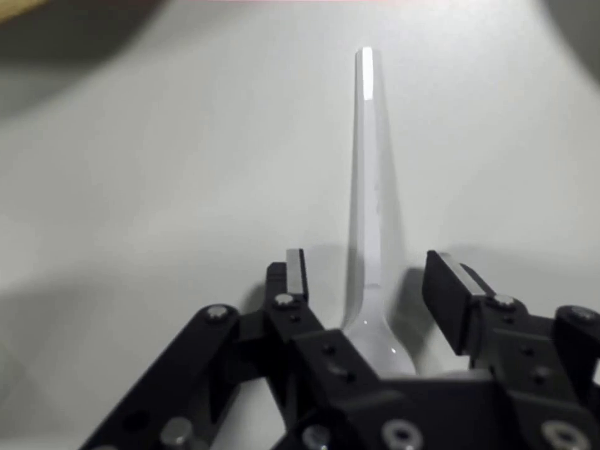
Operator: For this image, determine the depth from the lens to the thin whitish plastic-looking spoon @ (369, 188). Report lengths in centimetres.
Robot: 17.3 cm
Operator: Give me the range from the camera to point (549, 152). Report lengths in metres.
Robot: 0.178 m
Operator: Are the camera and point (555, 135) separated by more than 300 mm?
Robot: no
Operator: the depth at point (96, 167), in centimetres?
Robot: 16.7 cm
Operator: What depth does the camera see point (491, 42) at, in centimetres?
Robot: 17.8 cm
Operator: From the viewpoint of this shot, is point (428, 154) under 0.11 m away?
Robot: no
